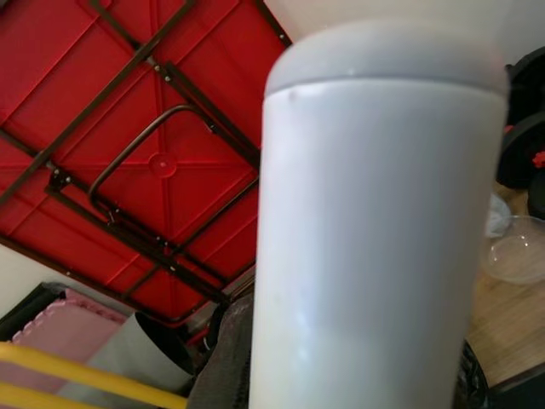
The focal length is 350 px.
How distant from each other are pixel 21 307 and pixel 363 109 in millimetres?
1201

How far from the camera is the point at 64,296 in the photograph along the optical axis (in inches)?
38.43

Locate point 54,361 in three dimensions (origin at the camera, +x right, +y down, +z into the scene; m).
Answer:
(-0.484, 0.356, 0.761)

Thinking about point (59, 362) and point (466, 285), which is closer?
point (466, 285)

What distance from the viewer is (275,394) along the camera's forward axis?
0.065 meters

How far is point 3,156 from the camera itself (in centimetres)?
73.7

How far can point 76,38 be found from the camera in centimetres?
65.6

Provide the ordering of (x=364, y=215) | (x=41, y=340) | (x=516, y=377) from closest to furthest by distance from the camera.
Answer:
(x=364, y=215) < (x=516, y=377) < (x=41, y=340)

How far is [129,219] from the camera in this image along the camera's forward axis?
2.819ft

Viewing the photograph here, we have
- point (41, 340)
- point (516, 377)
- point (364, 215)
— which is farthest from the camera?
point (41, 340)

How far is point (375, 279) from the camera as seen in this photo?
0.057 meters

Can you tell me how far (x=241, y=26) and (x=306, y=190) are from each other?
29.45 inches

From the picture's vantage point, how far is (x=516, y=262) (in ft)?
2.533

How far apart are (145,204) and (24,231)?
29.3 centimetres

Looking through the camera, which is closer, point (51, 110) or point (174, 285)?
point (51, 110)

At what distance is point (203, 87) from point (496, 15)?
0.763 metres

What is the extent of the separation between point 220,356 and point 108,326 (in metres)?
1.118

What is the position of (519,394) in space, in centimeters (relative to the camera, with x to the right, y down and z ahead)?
(47.3, 37.0, 66.1)

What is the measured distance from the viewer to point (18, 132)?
2.367ft

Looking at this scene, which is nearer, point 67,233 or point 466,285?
point 466,285

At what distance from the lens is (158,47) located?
69.7 centimetres

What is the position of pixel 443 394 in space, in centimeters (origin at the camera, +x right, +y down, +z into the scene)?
(3.1, 3.5, 6.2)

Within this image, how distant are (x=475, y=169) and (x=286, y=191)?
34 mm
